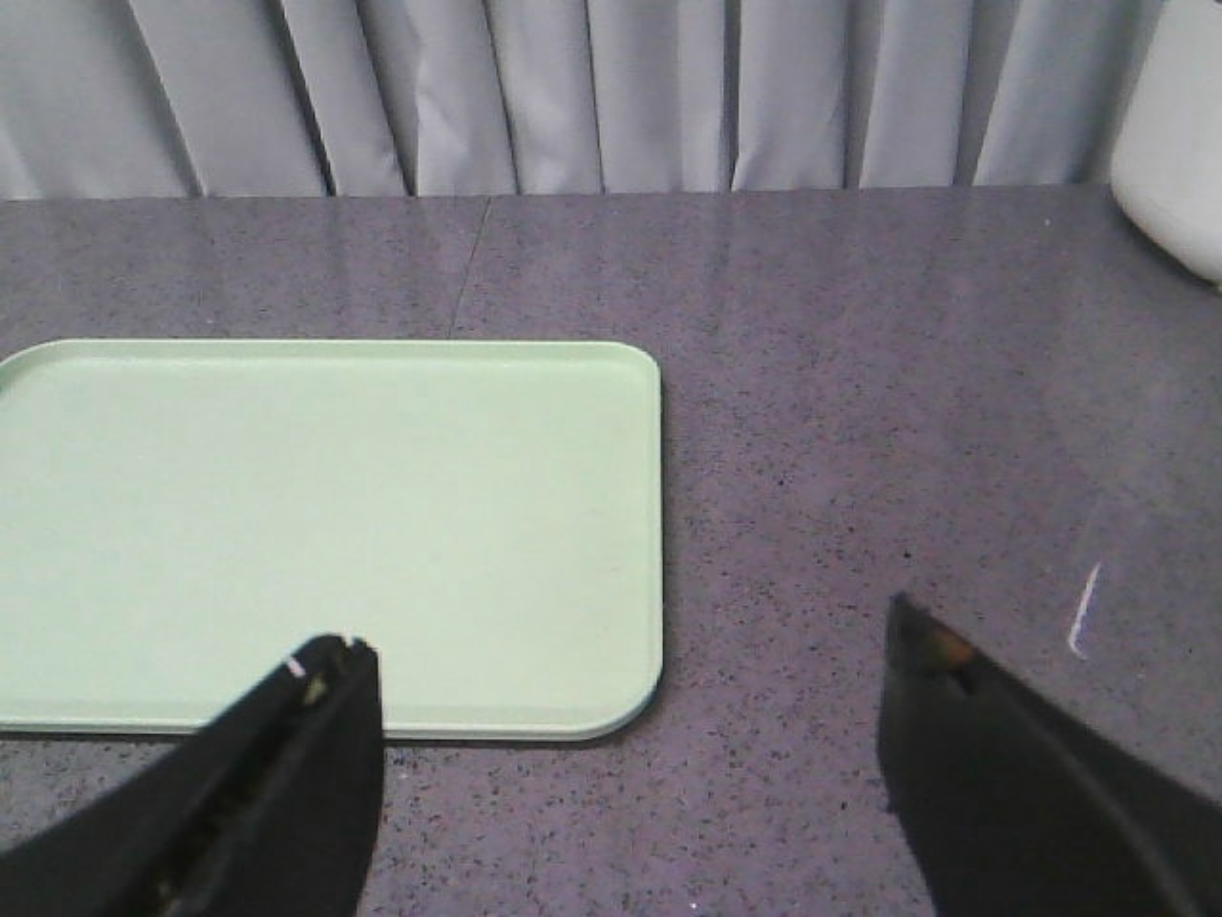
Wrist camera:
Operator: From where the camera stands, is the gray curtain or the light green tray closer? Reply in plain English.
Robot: The light green tray is in front.
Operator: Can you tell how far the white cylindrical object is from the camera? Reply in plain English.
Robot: Somewhere near 587 mm.
